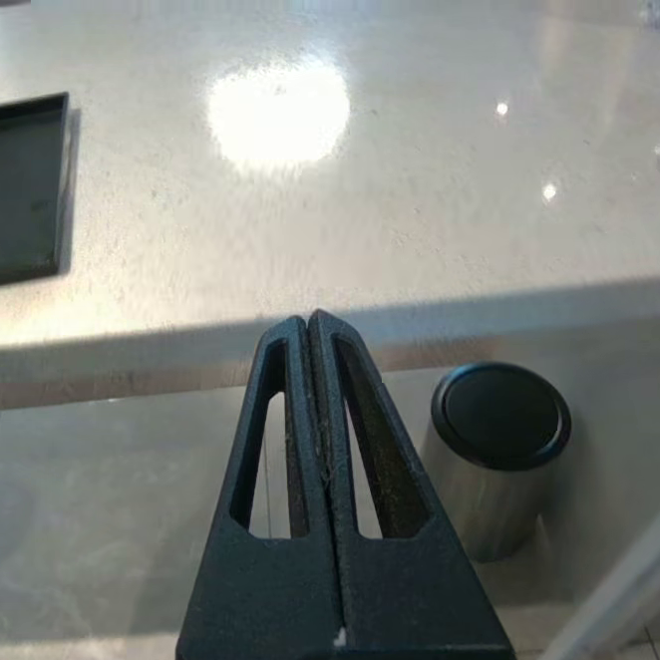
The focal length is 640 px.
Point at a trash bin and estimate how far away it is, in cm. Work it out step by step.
Position in the image: (499, 427)
Edges: (426, 436), (549, 483)
Span in pixels = sqrt((549 - 426)**2 + (483 - 436)**2) = 132 px
Physical span ~ 18.5 cm
Distance = focal length * physical span / span in pixels = 640 * 18.5 / 132 = 89.7 cm
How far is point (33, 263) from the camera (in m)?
0.428
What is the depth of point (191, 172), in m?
0.499
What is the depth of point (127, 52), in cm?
65.2
